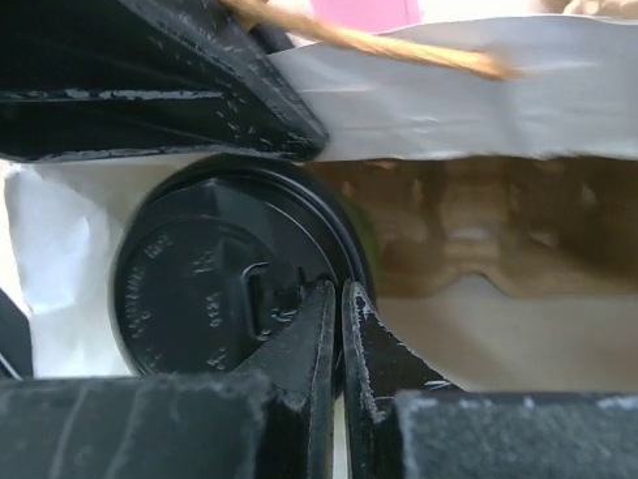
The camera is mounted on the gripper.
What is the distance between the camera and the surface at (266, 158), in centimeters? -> 15.1 centimeters
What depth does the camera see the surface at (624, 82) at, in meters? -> 0.094 meters
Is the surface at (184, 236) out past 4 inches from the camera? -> yes
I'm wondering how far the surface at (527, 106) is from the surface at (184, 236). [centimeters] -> 10.1 centimeters
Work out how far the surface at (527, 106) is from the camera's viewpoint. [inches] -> 4.1 inches
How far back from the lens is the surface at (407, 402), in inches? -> 1.4 inches
